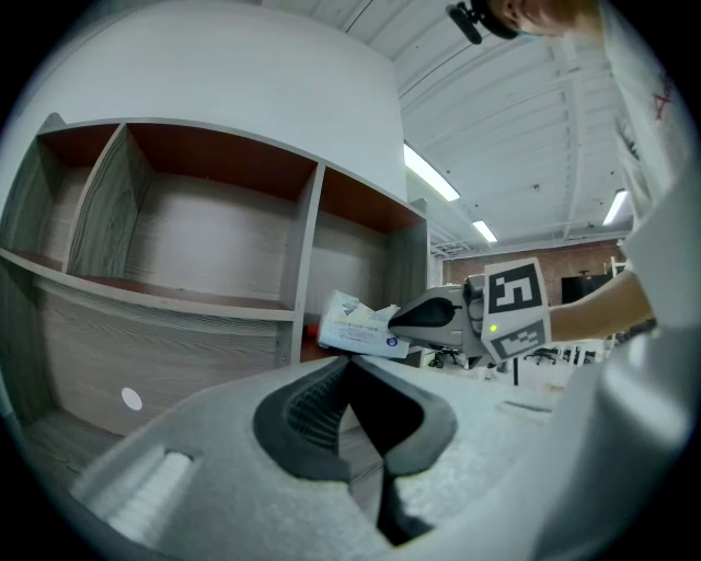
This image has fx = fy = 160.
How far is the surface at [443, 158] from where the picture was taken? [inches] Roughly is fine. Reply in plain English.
Relative to the camera, the surface at [443, 158] sits at a depth of 65 inches.

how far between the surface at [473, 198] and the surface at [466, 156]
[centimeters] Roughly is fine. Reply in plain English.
The surface at [473, 198] and the surface at [466, 156] sit about 104 centimeters from each other.

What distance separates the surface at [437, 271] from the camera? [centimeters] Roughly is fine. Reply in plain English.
In this image, the depth of the surface at [437, 271] is roughly 495 centimeters.

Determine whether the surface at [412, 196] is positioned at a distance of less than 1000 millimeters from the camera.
no

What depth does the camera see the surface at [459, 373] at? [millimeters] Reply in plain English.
The depth of the surface at [459, 373] is 2059 millimeters.

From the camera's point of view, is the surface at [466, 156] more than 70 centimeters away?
yes

